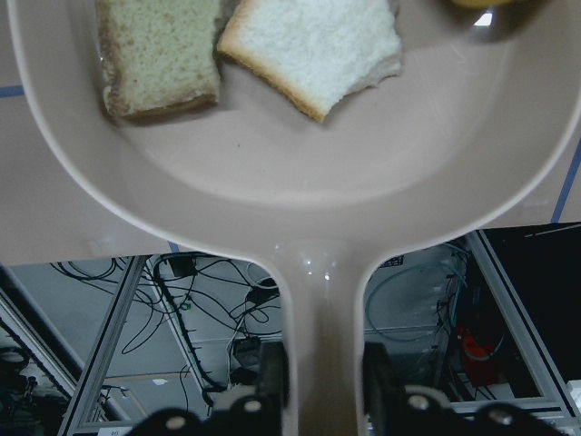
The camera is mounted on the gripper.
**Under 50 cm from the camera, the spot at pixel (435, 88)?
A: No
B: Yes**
B

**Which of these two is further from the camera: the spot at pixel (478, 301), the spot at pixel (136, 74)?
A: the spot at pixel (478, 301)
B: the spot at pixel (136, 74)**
A

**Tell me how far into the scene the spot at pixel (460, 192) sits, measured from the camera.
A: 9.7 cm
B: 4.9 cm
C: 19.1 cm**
C

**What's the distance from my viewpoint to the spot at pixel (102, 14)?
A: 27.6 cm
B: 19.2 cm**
B

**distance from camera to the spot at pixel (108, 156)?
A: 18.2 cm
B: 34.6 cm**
A

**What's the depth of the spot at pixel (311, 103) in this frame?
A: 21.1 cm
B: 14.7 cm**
A

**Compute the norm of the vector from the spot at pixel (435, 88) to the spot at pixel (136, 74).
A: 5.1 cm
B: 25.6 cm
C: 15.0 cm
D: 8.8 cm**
C

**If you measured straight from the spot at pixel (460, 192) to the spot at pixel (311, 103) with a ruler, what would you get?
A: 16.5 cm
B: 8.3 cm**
B

